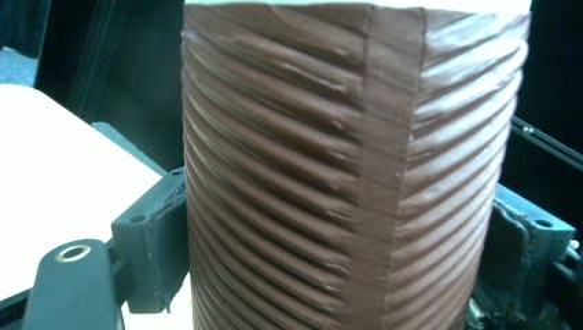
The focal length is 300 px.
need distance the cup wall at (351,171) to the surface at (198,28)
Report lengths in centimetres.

roughly 4 centimetres

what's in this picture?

A close-up of a brown ridged paper cup between dark gripper parts, with a bright white surface on the left and a dark background.

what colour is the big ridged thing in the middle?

It's brown.

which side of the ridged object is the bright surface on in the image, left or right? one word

Left

